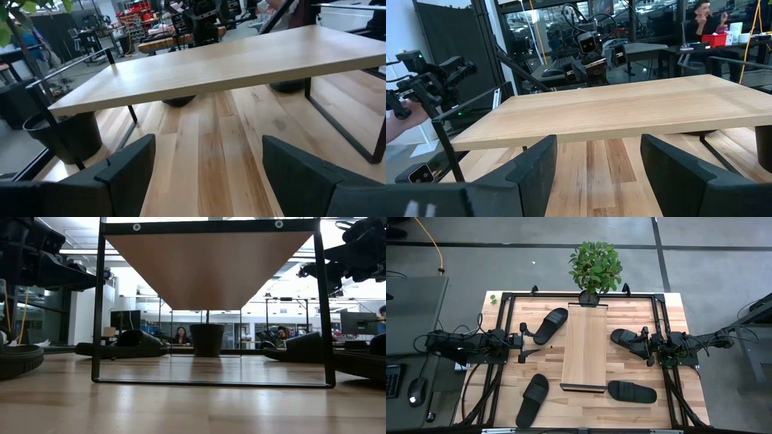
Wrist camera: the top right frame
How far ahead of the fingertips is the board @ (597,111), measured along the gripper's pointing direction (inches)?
6.0
